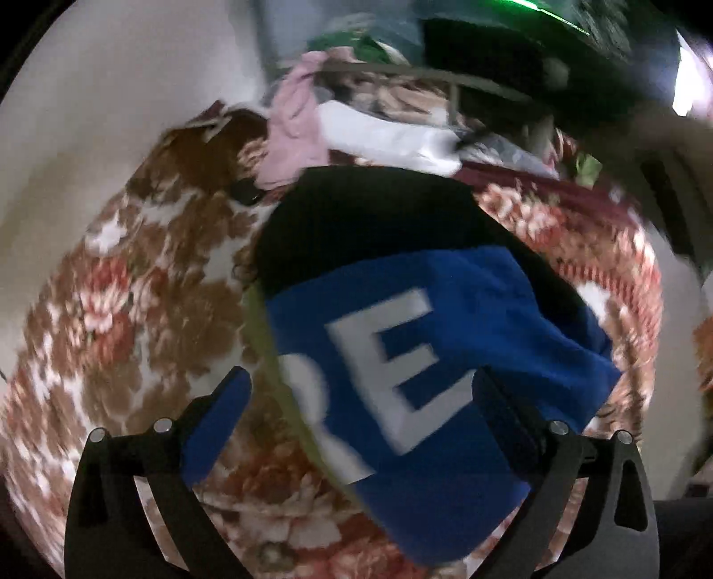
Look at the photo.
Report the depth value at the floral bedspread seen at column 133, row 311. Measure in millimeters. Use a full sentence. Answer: The distance between the lens and the floral bedspread seen at column 133, row 311 is 406 millimeters.
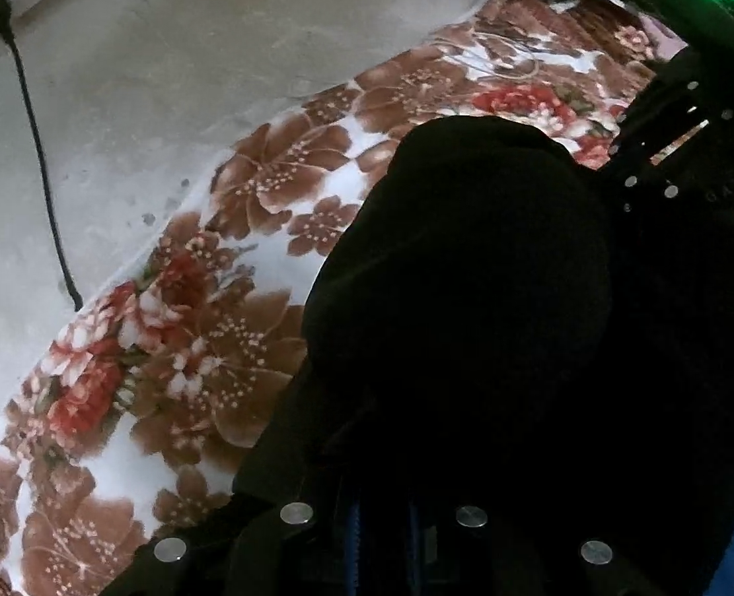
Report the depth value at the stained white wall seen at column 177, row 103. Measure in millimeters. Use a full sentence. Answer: The distance between the lens and the stained white wall seen at column 177, row 103 is 421 millimeters.
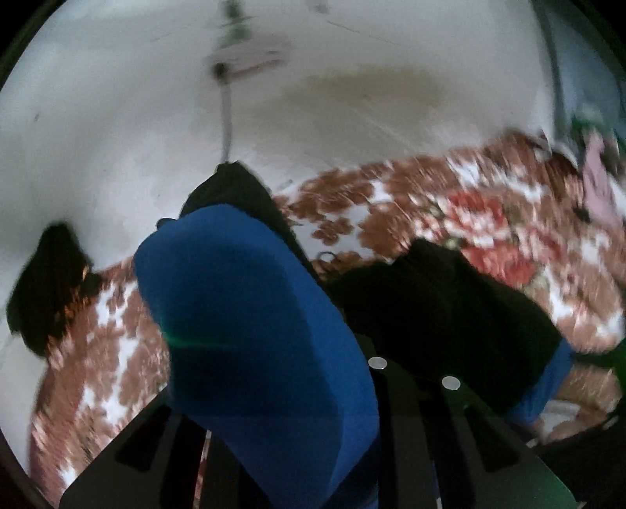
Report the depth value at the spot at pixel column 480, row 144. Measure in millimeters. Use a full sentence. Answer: The distance between the lens and the spot at pixel column 480, row 144 is 575 millimeters.
